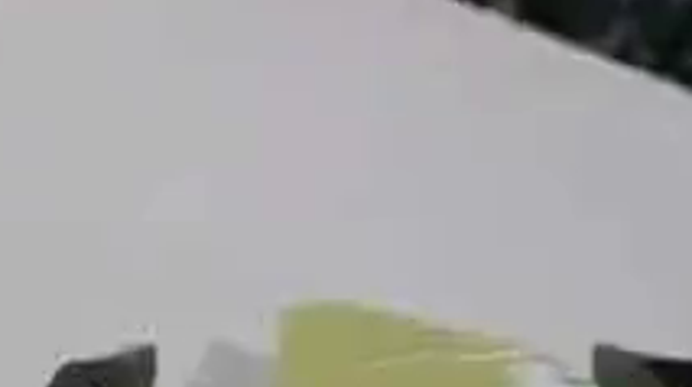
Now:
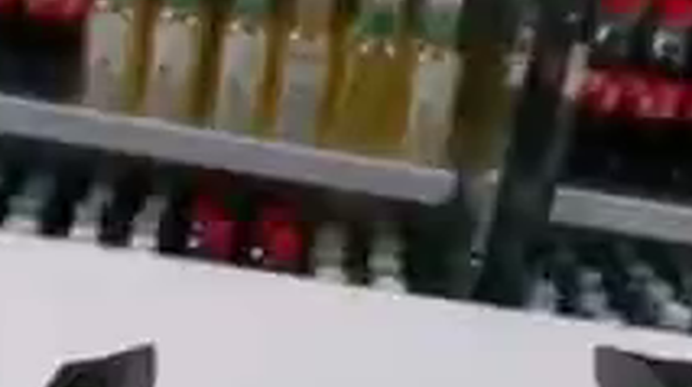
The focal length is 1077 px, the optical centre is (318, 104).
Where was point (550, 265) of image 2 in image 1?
[678, 63]
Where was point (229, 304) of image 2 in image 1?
[372, 11]
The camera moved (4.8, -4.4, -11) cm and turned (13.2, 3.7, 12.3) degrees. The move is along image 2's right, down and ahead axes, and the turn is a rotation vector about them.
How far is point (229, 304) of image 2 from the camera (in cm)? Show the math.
In image 1: (372, 11)
Lens distortion: small
With the camera's turn undone = (372, 11) rotated by (-13.2, -3.7, -12.3) degrees = (308, 257)
Parallax in x = 308 - 229 = 79 px
Pixels from centre = 308 - 318 = -10 px
Depth = (focal length * move right - pixels from centre * move ahead) / parallax = (1077 * 4.8 - (-10) * (-11)) / 79 = (5169.6 - 110) / 79 = 5059.6 / 79 = 64.0 cm
